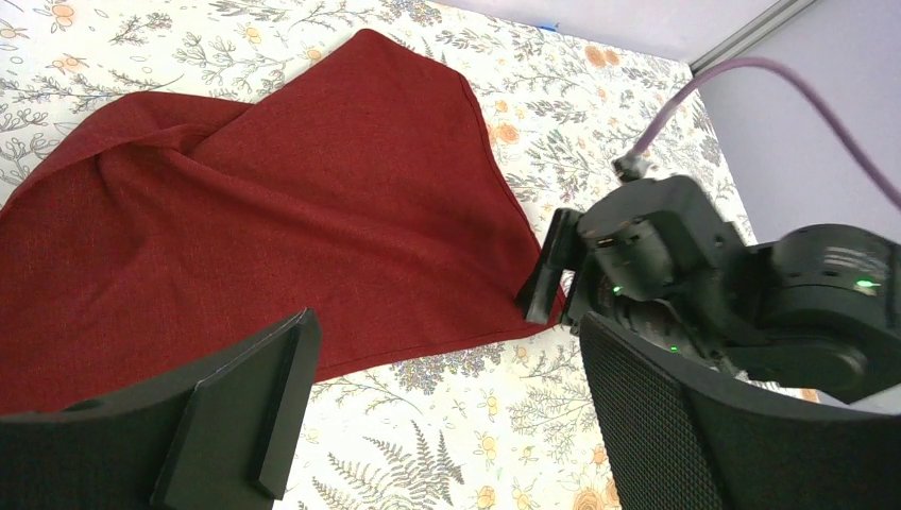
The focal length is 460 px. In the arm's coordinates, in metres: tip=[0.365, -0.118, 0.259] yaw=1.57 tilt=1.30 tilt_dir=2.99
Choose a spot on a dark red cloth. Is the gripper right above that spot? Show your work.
Dark red cloth: pixel (210, 215)
Where the gripper would land: (302, 391)
Gap right in the image ≈ -0.087 m
Gap up in the image ≈ 0.126 m
Image right, in the arm's axes = (cos(yaw), sin(yaw)) = (cos(1.57), sin(1.57)) = (0.001, 1.000)
Image up, in the arm's axes = (-sin(yaw), cos(yaw)) = (-1.000, 0.001)
Move = gap right × image right + gap up × image up = -0.087 × (0.001, 1.000) + 0.126 × (-1.000, 0.001) = (-0.126, -0.087) m
Target = tip + move = (0.365, -0.118) + (-0.126, -0.087) = (0.239, -0.205) m
Length of the move = √((-0.126)² + (-0.087)²) = 0.153 m
Lined up (within 0.02 m)? 0.153 ≥ 0.02, so no
